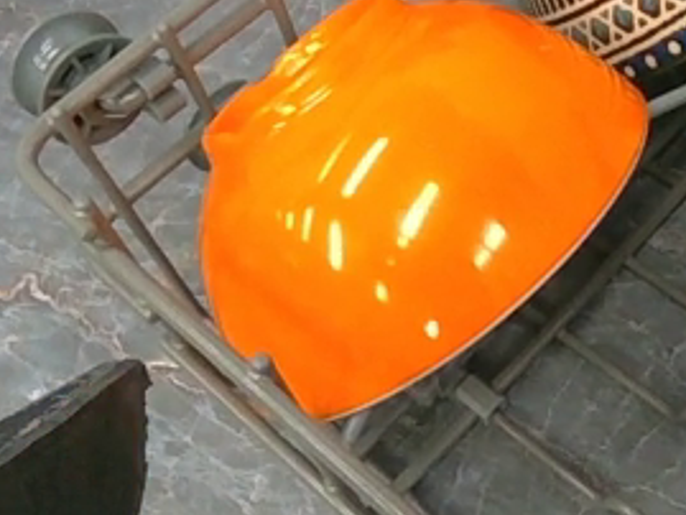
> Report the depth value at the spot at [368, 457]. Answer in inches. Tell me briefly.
From the viewpoint of this photo, the spot at [368, 457] is 11.4 in away.
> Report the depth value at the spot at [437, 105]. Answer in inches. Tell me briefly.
From the viewpoint of this photo, the spot at [437, 105] is 8.8 in away.
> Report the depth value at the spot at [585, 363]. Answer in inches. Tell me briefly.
From the viewpoint of this photo, the spot at [585, 363] is 11.4 in away.
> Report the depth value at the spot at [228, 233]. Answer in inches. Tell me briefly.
From the viewpoint of this photo, the spot at [228, 233] is 9.3 in away.
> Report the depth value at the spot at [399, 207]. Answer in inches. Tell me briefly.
From the viewpoint of this photo, the spot at [399, 207] is 8.5 in away.
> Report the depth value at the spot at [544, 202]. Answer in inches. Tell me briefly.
From the viewpoint of this photo, the spot at [544, 202] is 8.4 in away.
